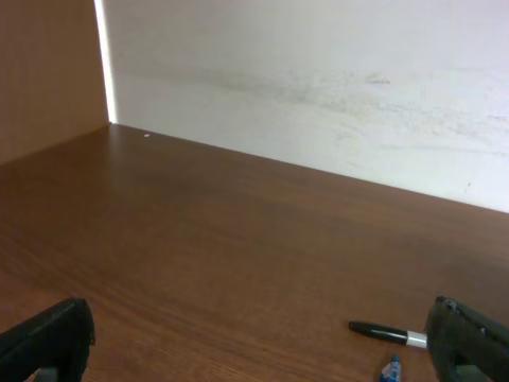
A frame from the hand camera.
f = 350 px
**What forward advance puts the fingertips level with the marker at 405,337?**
approximately 5.8 in

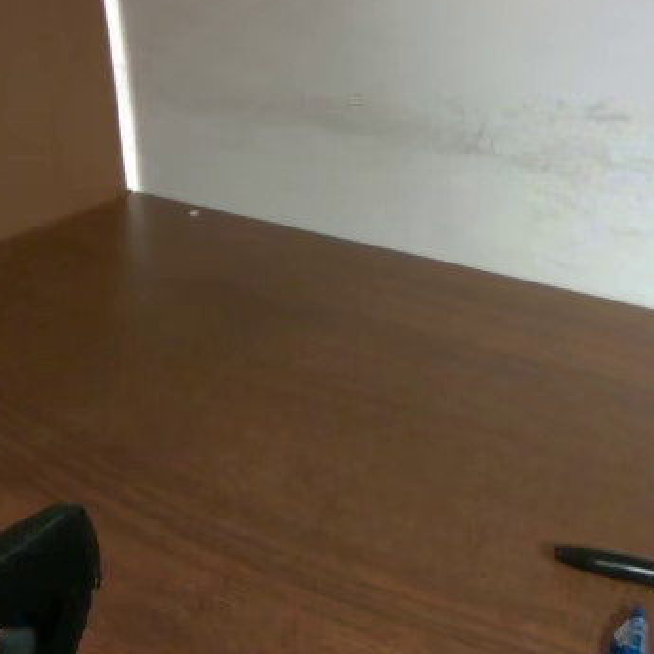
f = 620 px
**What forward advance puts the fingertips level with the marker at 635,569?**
approximately 5.9 in

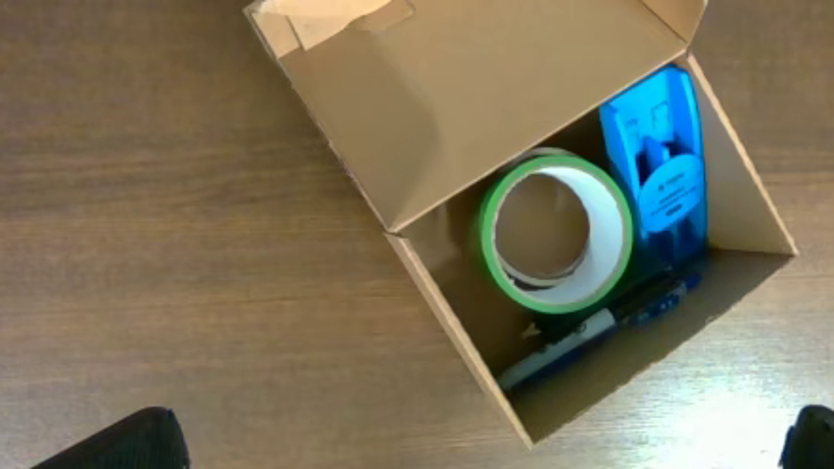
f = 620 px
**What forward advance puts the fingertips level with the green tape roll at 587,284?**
approximately 9.5 in

